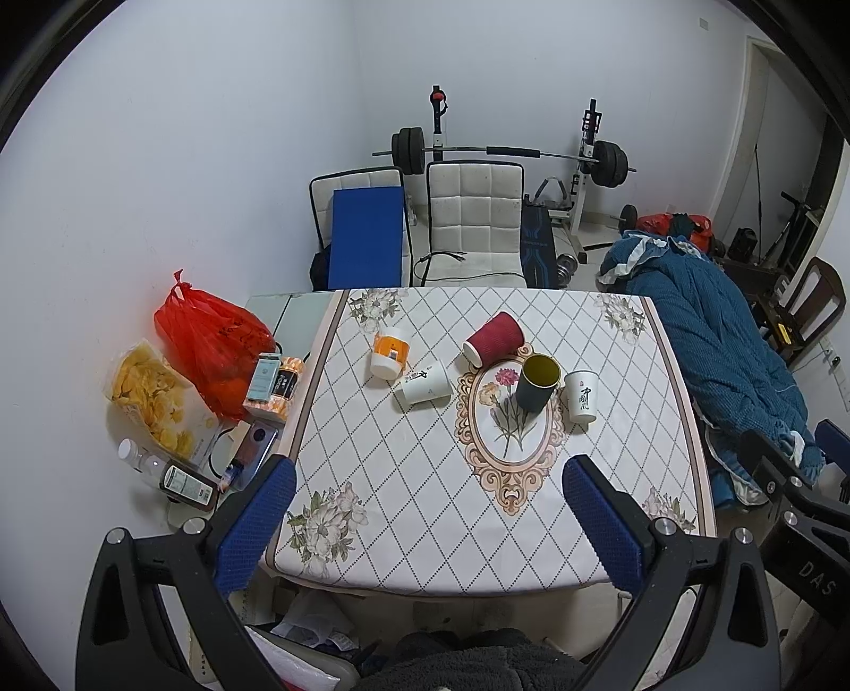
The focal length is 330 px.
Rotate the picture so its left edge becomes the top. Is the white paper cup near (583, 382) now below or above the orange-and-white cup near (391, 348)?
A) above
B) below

B)

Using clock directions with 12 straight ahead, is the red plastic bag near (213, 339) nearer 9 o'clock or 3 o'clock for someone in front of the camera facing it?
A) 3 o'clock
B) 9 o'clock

A)

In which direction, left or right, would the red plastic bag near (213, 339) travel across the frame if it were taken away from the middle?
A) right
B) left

B)

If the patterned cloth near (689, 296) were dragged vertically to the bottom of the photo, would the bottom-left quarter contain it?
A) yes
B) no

B)

